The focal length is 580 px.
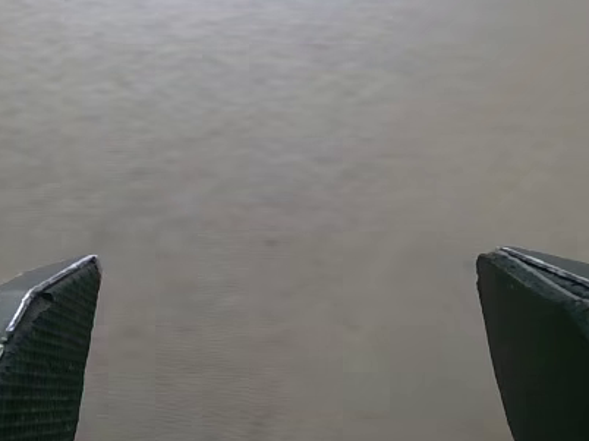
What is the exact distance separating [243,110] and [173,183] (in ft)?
0.105

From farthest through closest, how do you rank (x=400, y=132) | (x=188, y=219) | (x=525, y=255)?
(x=400, y=132), (x=188, y=219), (x=525, y=255)

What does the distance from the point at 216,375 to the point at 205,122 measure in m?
0.070

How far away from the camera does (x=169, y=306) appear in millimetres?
118

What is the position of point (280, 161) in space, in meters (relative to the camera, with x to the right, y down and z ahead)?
(-0.004, -0.015, 0.149)

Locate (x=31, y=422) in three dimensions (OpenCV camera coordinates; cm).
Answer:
(-3.2, 2.4, 6.8)

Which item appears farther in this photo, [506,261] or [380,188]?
[380,188]

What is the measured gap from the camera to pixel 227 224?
0.439ft

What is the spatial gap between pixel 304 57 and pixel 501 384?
0.113 metres

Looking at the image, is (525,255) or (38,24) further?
(38,24)

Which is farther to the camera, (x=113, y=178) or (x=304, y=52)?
(x=304, y=52)

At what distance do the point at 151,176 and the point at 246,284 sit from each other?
0.037m

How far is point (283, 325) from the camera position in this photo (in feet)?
0.393

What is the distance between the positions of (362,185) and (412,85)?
1.80 inches

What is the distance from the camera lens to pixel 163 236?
0.423ft

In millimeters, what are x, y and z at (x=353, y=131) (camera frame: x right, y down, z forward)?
(16, -24, 160)

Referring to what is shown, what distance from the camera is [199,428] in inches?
4.12

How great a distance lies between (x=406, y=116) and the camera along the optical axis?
16.7 centimetres

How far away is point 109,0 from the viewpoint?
0.177 meters

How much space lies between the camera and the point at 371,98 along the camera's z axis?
0.169 m

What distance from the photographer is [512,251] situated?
0.325ft

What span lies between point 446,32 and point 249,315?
0.411ft

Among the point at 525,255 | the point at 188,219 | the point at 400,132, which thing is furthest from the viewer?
the point at 400,132
